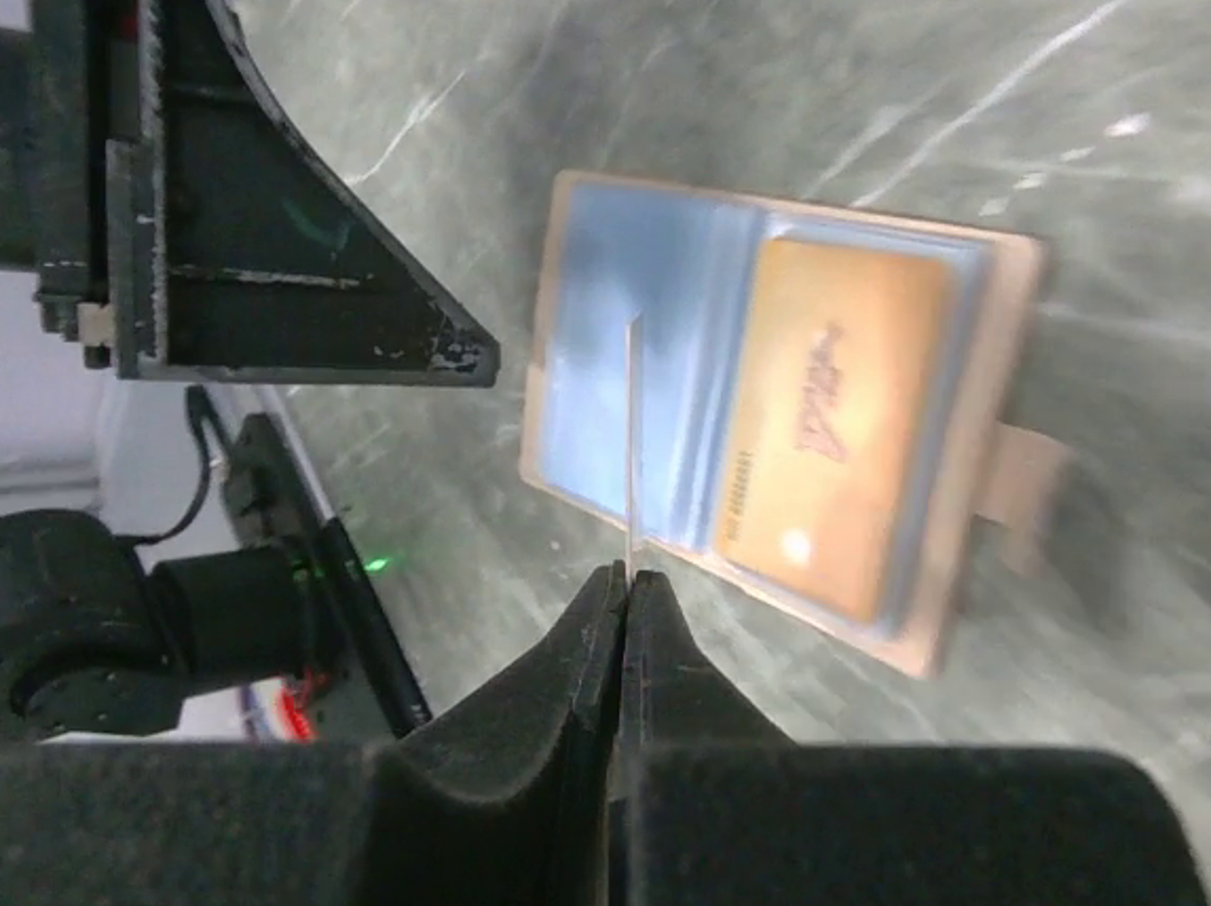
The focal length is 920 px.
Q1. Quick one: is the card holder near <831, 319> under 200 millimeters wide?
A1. yes

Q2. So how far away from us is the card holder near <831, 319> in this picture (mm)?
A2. 222 millimeters

